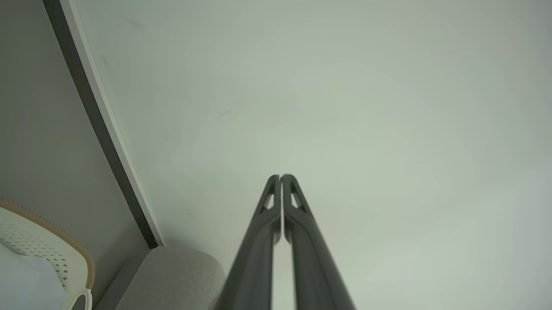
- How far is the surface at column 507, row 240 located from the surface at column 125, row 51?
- 1.397 meters
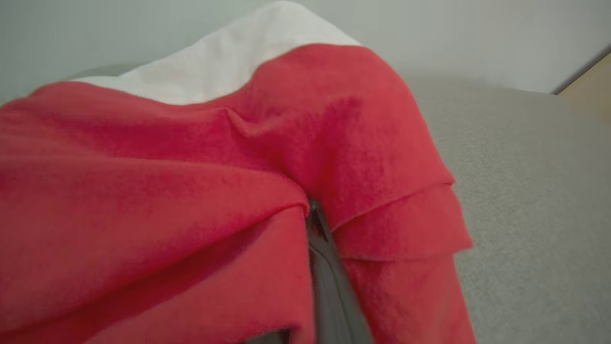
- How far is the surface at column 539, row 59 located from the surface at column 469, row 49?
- 0.234 meters
